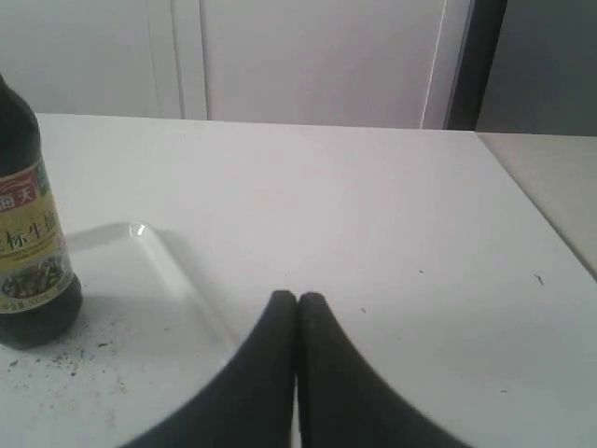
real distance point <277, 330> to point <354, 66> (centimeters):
91.2
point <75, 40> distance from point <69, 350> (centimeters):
78.2
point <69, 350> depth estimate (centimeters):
32.5
